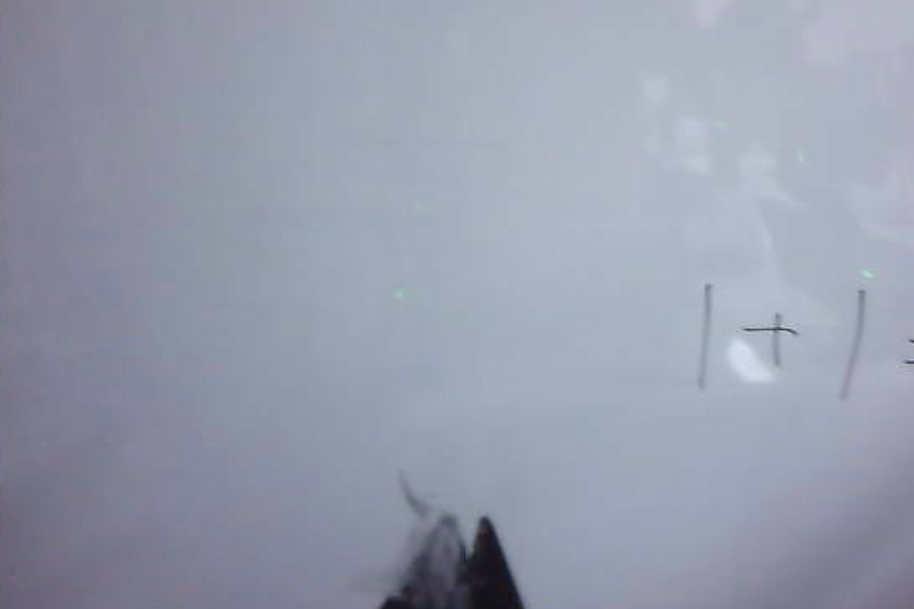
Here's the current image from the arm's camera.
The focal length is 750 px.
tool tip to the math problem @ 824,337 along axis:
30.9 cm
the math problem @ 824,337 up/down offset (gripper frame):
down by 19.1 cm
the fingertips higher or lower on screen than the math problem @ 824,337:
lower
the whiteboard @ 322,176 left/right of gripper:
left
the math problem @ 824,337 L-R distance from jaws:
right by 18.0 cm
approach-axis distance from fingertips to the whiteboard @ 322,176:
29.9 cm
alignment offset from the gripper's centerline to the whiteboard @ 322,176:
left by 10.6 cm; down by 8.2 cm
